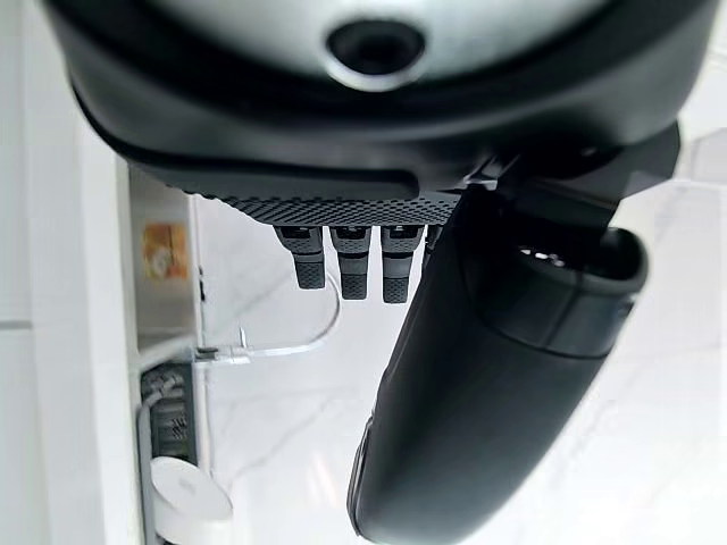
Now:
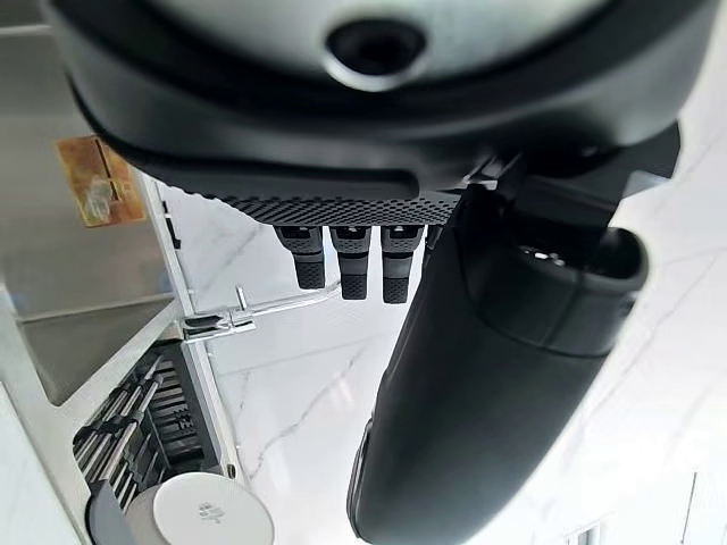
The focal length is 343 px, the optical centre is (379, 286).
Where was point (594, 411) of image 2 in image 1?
[546, 494]
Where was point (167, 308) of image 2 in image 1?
[191, 333]
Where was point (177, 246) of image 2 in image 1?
[203, 300]
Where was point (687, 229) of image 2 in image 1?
hidden
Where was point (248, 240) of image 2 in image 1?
[255, 301]
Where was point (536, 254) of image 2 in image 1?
on the gripper
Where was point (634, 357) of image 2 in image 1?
[580, 442]
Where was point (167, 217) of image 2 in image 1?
[201, 279]
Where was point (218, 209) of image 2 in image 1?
[238, 277]
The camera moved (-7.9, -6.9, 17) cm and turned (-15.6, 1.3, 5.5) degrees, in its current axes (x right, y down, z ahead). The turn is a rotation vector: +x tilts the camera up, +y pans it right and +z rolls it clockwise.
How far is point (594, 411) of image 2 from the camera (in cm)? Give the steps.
Same point in image 1: (546, 494)
Lens distortion: small
Corrected for the turn = (546, 494) rotated by (15.6, -1.3, -5.5) degrees = (532, 367)
Disparity in x = 532 - 594 = -62 px
Pixels from centre = 532 - 379 = 153 px
Depth = (focal length * move right - pixels from centre * move ahead) / disparity = (343 * (-7.9) - 153 * 17) / (-62) = (-2709.7 - 2601) / (-62) = -5310.7 / (-62) = 85.7 cm
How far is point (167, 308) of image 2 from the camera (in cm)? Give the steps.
Same point in image 1: (191, 333)
Lens distortion: small
Corrected for the turn = (191, 333) rotated by (15.6, -1.3, -5.5) degrees = (183, 258)
Disparity in y = 258 - 308 = -50 px
Pixels from centre = 258 - 286 = -28 px
Depth = (focal length * move down - pixels from centre * move ahead) / disparity = (343 * (-6.9) - (-28) * 17) / (-50) = (-2366.7 - (-476)) / (-50) = -1890.7 / (-50) = 37.8 cm
